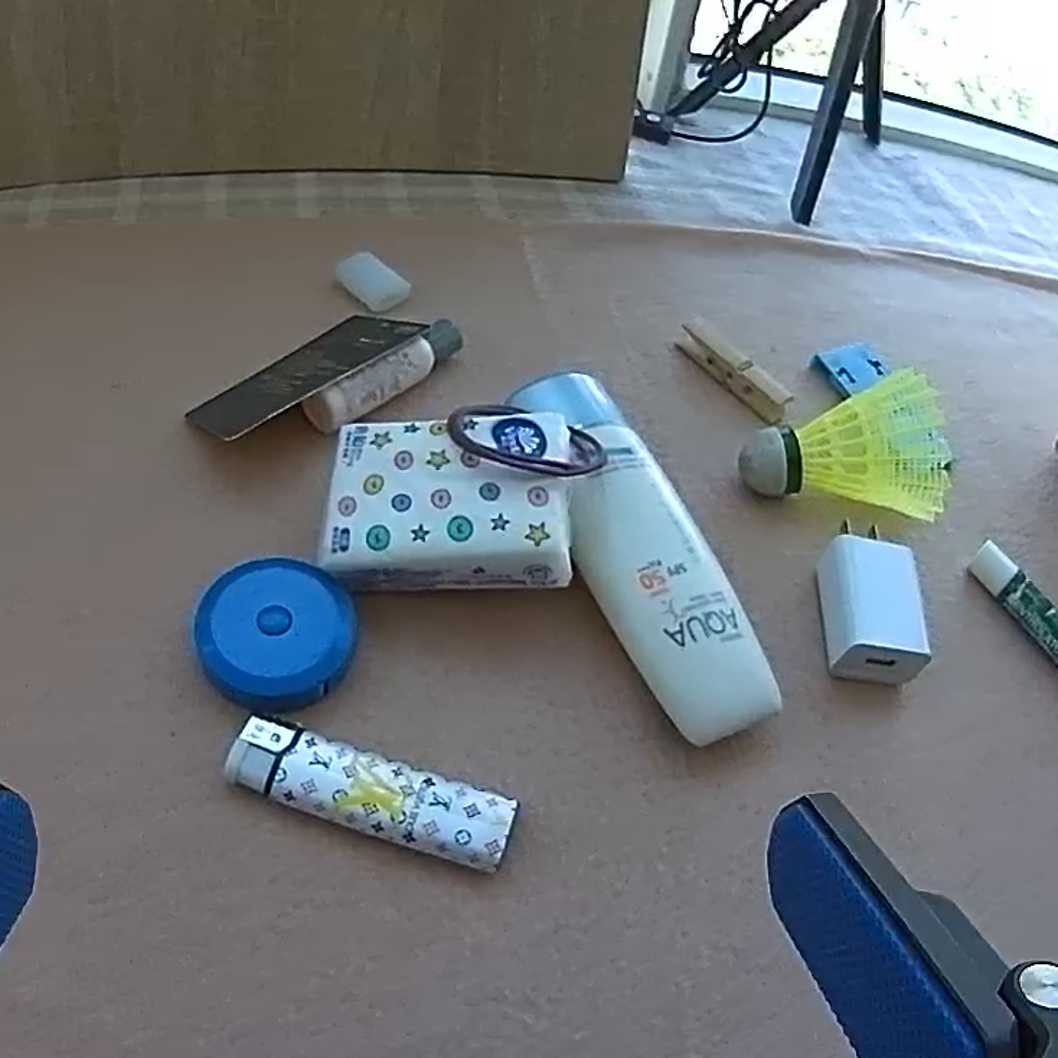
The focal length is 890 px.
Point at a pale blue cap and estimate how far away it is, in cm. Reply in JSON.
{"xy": [580, 388], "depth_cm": 31.5}
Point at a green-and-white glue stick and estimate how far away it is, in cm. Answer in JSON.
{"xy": [995, 570], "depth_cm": 29.6}
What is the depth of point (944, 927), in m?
0.073
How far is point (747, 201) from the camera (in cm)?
47.5
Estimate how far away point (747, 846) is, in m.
0.238
